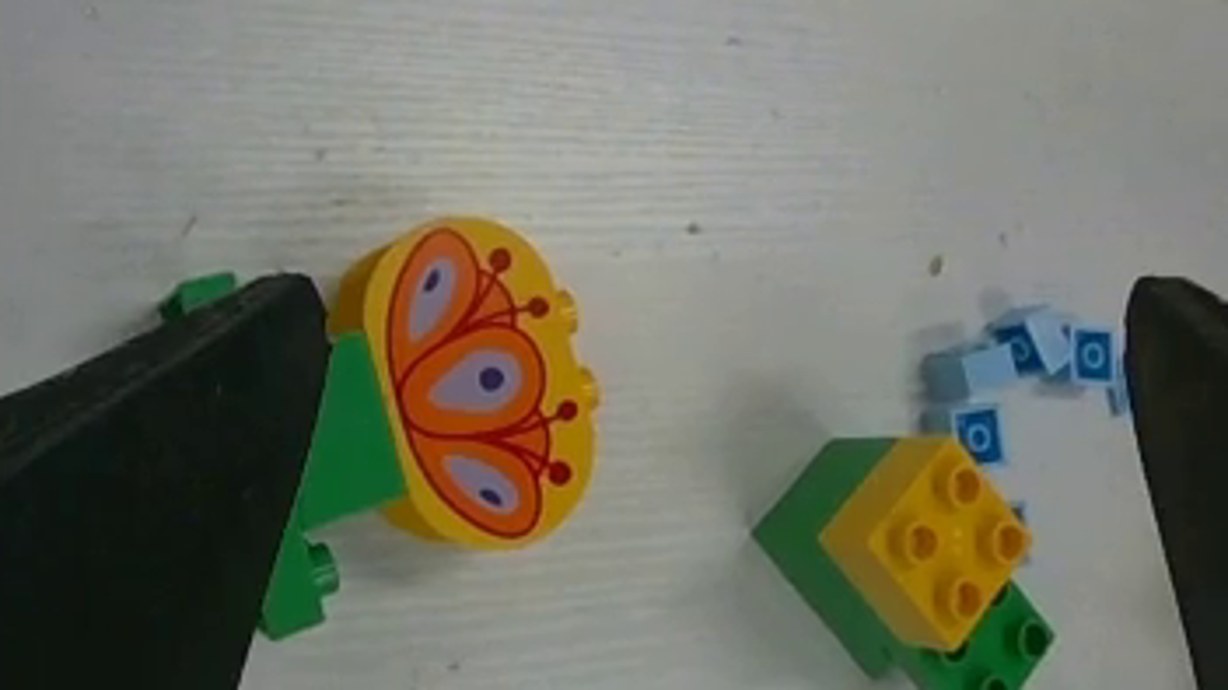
Q: Does the yellow brick at pixel 921,537 have a width larger than 0.049m? (Y/N)
A: N
Q: how far away is the green brick at pixel 970,681 from the camera in this shot
I need it in m.
A: approx. 0.299m
Q: I want to know how far the yellow brick at pixel 921,537 is from the camera. I need it in m.
A: approx. 0.281m
